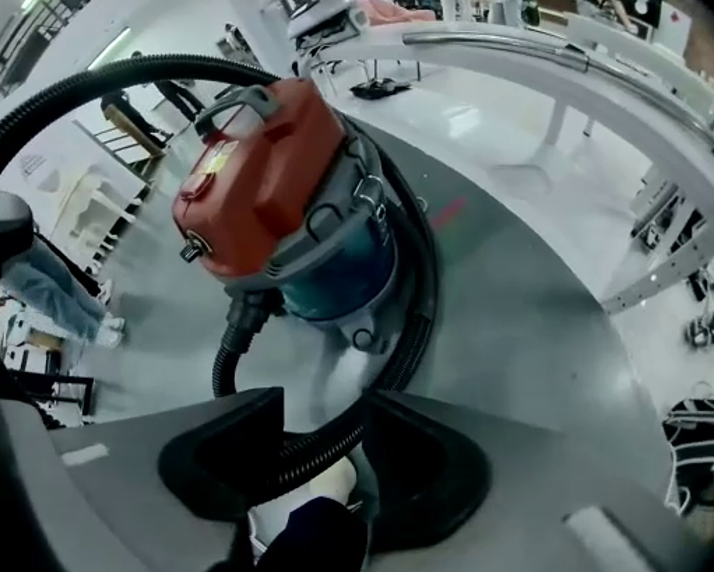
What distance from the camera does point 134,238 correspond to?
1.275 metres

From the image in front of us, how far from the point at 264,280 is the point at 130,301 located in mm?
1497

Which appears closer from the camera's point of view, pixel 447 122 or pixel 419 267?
pixel 419 267

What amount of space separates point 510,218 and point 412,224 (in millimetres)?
306

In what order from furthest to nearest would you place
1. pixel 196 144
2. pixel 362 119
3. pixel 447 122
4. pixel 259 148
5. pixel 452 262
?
pixel 196 144
pixel 362 119
pixel 447 122
pixel 452 262
pixel 259 148

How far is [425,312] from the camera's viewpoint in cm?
43.3

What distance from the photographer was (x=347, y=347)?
0.509 meters

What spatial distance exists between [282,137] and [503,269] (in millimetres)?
536

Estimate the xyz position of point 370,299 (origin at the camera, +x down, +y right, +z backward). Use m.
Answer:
(0.028, 0.028, -0.428)

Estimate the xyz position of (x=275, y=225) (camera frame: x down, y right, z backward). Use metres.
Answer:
(-0.063, -0.083, -0.204)

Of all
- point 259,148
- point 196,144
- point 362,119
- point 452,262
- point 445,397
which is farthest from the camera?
point 196,144

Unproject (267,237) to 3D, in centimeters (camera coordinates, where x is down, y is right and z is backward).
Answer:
(-5.2, -9.4, -20.7)

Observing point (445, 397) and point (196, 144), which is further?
point (196, 144)

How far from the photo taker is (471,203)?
0.566m

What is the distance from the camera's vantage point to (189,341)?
0.640 metres

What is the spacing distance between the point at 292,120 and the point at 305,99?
0.040m

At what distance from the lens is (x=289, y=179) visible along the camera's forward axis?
0.191 meters

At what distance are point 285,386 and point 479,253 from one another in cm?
60.2

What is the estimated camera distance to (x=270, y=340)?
565 millimetres

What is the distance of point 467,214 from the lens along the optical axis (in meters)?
0.558

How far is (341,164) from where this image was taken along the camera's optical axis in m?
0.229

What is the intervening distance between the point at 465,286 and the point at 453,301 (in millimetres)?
50

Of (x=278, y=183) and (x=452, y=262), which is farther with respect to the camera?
(x=452, y=262)
